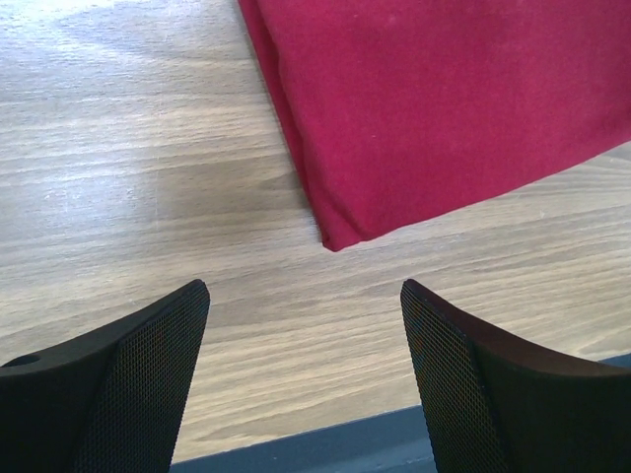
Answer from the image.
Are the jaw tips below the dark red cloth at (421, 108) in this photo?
Yes.
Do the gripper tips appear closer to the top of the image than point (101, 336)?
Yes.
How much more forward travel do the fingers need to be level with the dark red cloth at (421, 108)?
8 cm ahead.
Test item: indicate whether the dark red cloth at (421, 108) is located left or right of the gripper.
Right, no doubt.
